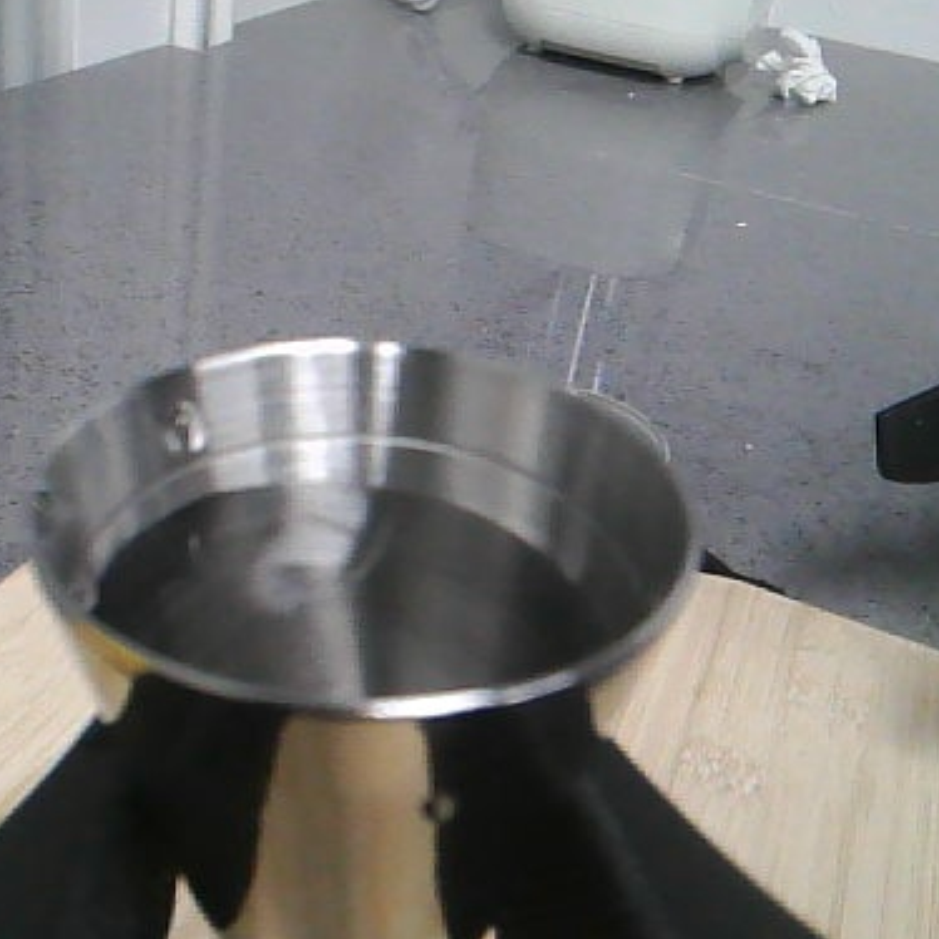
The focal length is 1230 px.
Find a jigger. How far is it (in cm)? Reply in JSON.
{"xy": [342, 563], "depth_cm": 11.0}
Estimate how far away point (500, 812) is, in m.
0.08
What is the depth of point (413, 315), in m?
0.56
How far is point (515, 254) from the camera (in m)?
0.64
